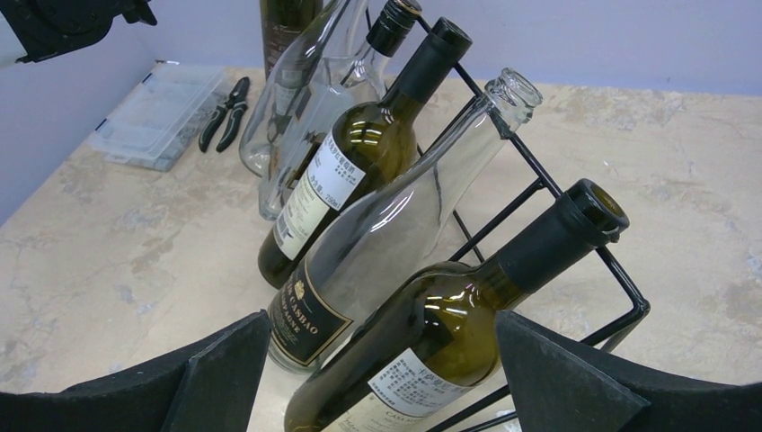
Determine how far the end effector tips are from the wine rack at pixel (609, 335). (in cm) Return JSON.
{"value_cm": 11.1}
i need the depth for the wine bottle at pixel (366, 150)
(in cm) Return JSON.
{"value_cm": 30.4}
What's the lateral misalignment of the wine bottle at pixel (366, 150) relative to the jaws? (in cm) Return JSON. Count right as positive.
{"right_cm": -1.2}
